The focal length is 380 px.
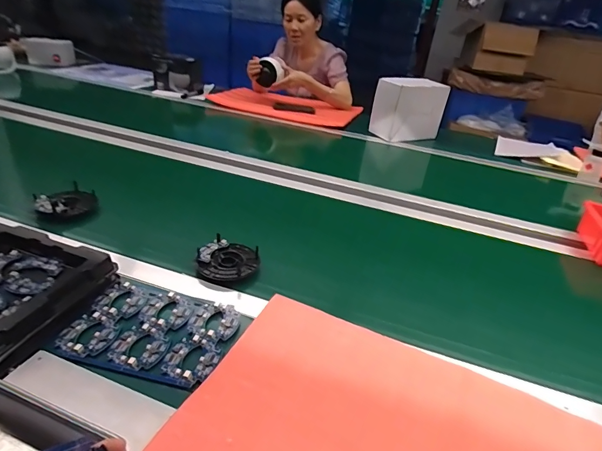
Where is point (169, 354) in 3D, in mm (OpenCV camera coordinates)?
(-162, 159, 475)

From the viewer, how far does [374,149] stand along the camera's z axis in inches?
55.45

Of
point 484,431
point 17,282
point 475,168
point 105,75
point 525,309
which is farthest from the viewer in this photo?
point 105,75

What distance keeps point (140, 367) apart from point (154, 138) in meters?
0.721

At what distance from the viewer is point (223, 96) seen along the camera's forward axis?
64.40 inches

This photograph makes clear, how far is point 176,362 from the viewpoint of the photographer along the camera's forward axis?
0.465 meters

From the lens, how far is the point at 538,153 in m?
1.312

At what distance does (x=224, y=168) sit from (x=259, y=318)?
0.626m

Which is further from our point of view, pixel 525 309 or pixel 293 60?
pixel 293 60

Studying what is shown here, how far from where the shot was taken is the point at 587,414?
455mm

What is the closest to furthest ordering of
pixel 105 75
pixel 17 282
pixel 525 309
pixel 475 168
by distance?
pixel 17 282 → pixel 525 309 → pixel 475 168 → pixel 105 75

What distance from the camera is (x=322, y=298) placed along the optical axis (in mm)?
1302

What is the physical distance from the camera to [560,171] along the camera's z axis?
126.9 centimetres

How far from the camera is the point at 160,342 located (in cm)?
48.8

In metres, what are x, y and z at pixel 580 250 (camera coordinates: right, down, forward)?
(0.622, 0.054, 0.823)

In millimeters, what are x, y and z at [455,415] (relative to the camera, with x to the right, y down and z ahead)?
(180, 221, 436)

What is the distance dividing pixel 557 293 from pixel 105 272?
2.916ft

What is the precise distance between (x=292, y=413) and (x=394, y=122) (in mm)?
1093

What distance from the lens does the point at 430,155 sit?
56.91 inches

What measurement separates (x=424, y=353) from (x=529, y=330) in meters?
0.491

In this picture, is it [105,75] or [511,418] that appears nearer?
[511,418]

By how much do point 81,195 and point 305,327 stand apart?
21.76 inches
